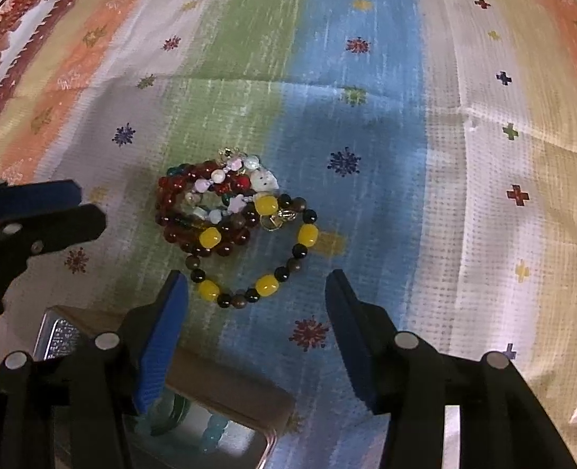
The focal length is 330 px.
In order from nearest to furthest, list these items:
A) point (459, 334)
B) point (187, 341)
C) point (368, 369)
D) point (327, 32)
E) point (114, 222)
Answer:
point (368, 369) < point (459, 334) < point (187, 341) < point (114, 222) < point (327, 32)

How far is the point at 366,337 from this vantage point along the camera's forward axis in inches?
3.39

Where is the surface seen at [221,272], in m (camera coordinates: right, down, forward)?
(-0.045, 0.026, 0.216)

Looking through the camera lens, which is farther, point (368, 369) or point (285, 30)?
point (285, 30)

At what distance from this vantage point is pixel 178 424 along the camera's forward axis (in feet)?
0.604

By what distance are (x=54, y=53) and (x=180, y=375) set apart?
448mm

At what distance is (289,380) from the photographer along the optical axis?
18.9 centimetres

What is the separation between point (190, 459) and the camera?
17.7 centimetres

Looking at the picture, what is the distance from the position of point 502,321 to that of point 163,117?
0.306 m

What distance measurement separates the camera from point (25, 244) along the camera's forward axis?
0.312 feet

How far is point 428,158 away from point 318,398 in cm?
17.6

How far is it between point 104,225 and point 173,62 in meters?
0.210

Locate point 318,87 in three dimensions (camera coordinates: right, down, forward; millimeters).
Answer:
(26, -116, 239)

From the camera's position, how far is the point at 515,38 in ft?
0.765

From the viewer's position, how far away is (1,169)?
257 mm

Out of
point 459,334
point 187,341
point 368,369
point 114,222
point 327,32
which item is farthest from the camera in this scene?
point 327,32

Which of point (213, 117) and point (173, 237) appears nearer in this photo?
point (173, 237)

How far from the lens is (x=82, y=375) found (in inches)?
2.40

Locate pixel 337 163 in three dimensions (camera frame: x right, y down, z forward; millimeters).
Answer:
(35, -49, 223)

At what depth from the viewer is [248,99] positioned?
24.5 centimetres

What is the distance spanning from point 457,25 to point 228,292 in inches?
12.71

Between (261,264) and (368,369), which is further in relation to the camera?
(261,264)

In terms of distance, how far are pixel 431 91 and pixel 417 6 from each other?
0.119m
